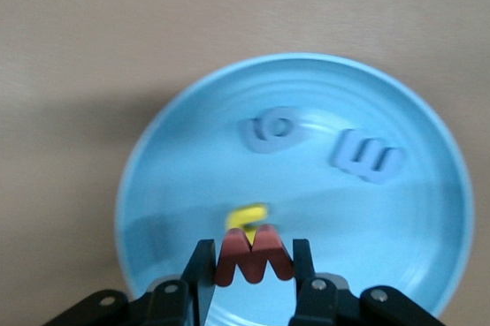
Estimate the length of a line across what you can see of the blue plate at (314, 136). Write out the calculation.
Real size ≈ 18.5 cm
Edge pixels: (127, 168), (470, 190)
Size in the image = √((470 − 127)² + (190 − 168)²) = 344 px
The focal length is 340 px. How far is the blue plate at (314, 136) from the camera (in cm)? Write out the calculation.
Depth = focal length × real size / size in the image = 340 × 18.5 / 344 = 18.3 cm
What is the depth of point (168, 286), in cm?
11.6
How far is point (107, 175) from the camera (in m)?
0.204
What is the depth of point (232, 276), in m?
0.150
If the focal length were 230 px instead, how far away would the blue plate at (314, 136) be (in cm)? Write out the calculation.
Depth = focal length × real size / size in the image = 230 × 18.5 / 344 = 12.4 cm
